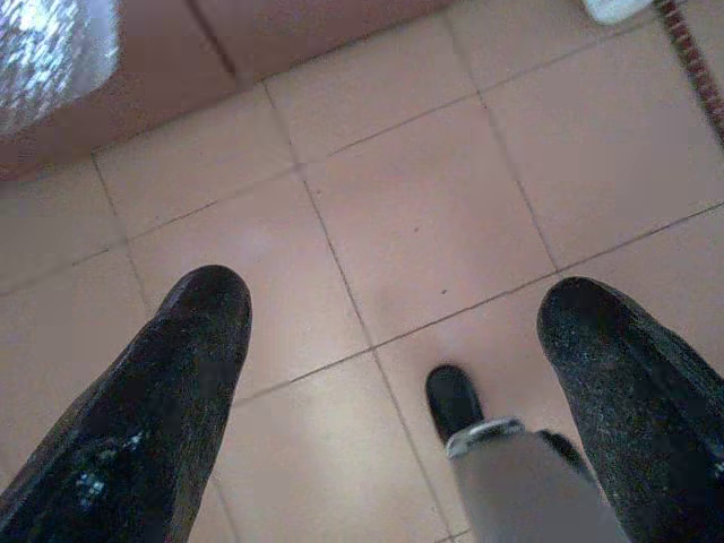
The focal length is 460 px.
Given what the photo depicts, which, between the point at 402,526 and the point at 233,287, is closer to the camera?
the point at 233,287

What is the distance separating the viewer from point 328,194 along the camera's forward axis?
695mm

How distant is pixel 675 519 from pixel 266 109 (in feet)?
2.378

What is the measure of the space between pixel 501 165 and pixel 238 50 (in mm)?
397

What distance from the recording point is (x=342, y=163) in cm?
69.4

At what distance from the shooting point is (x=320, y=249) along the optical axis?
69.1 cm

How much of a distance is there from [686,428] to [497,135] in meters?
0.675

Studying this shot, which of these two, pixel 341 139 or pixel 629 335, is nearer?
pixel 629 335

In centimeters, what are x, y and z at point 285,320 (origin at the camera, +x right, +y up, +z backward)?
(-12.0, -7.5, -69.1)

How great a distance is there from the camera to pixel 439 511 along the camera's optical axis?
658mm

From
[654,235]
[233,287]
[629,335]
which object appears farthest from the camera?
[654,235]

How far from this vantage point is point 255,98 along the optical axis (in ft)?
2.311

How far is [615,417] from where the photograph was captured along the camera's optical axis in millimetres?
75

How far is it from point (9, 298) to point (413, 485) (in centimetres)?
70.1

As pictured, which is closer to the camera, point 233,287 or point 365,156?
point 233,287

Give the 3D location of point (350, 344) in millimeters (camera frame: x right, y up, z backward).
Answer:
(-23, -108, -679)

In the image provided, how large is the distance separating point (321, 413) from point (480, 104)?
51.3 centimetres

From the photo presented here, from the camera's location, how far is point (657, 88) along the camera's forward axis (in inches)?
26.27

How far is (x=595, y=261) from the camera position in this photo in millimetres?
660

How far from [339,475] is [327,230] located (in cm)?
36.1

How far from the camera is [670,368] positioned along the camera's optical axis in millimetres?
67

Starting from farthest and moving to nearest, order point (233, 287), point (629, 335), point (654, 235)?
point (654, 235)
point (233, 287)
point (629, 335)

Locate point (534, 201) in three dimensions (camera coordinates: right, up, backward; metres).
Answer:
(0.246, 0.100, -0.671)
